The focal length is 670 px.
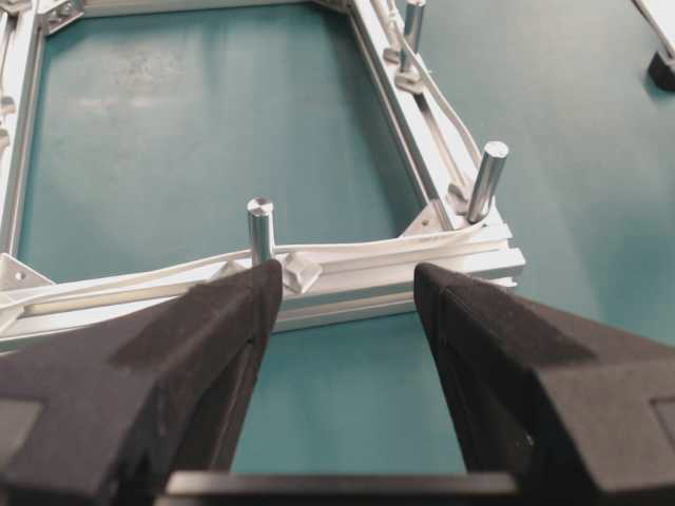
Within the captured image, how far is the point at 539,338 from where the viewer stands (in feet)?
0.306

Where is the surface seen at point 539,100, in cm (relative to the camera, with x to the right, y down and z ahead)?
(16.0, -11.2, 50.4)

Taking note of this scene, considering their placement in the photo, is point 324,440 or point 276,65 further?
point 276,65

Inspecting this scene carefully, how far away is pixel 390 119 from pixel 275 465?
258mm

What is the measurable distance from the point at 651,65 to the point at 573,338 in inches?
20.65

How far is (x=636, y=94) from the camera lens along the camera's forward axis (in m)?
0.515

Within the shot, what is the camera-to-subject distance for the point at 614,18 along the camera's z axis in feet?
1.933

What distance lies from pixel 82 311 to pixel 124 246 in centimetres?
6.7

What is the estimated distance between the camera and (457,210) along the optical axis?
0.382 meters

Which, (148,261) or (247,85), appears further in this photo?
(247,85)

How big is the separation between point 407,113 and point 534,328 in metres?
0.367

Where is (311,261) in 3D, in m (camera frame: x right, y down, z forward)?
(-0.008, 0.007, 0.349)

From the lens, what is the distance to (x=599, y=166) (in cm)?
45.7

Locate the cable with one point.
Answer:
(348,248)

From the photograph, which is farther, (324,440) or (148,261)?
(148,261)

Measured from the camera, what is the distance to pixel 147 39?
540mm

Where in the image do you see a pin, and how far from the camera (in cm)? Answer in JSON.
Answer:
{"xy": [261, 227], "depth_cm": 31.0}

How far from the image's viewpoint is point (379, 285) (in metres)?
0.348

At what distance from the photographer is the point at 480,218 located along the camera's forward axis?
37.7 cm
